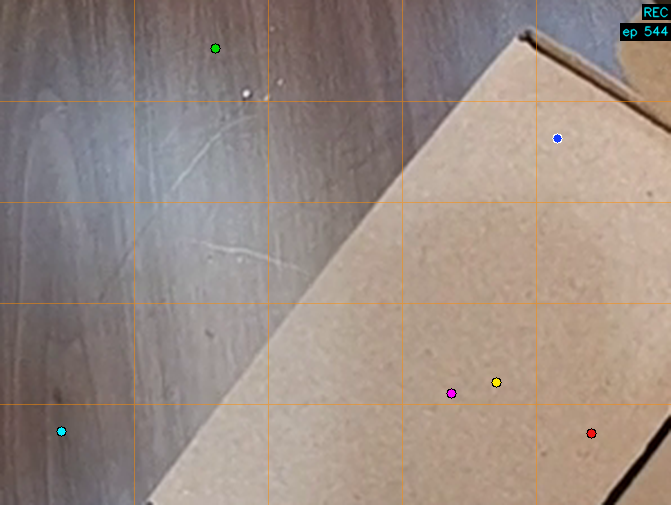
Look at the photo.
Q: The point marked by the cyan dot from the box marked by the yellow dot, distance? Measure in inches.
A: 7.5 inches
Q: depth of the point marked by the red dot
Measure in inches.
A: 4.5 inches
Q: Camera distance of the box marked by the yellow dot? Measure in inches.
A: 4.9 inches
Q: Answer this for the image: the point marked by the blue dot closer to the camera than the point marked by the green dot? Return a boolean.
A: true
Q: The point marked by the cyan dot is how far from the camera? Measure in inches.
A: 10.2 inches
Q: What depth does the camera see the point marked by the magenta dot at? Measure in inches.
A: 5.0 inches
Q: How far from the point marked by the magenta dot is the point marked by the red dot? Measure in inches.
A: 1.0 inches
